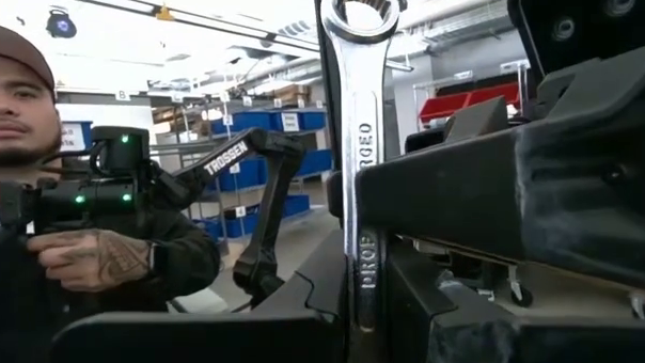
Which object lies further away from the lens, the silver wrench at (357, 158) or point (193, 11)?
point (193, 11)
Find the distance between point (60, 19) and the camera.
4.02 m
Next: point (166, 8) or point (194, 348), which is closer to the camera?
point (194, 348)
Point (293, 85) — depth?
4.79 m
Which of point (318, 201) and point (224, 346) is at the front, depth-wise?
point (224, 346)
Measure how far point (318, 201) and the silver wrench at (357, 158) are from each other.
5.37 m
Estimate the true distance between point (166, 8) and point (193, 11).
0.32 m
